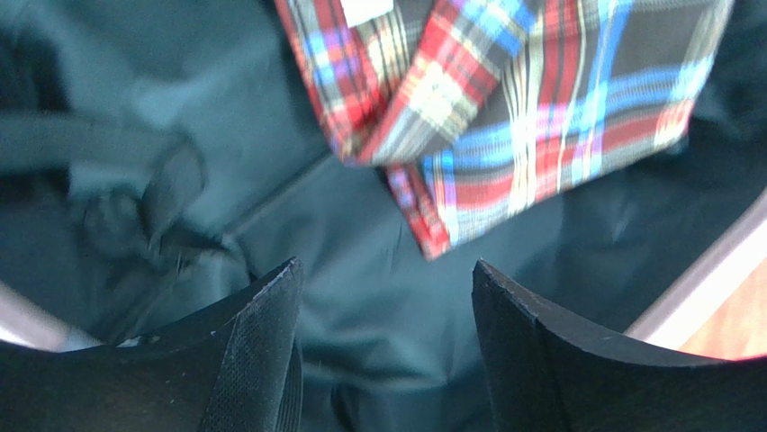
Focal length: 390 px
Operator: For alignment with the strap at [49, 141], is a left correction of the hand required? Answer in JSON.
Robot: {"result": true}
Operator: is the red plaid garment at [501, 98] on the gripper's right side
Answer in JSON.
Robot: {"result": true}
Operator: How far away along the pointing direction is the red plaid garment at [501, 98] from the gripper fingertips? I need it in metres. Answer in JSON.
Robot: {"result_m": 0.119}
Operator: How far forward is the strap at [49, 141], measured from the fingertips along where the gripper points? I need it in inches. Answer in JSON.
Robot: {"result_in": 2.2}
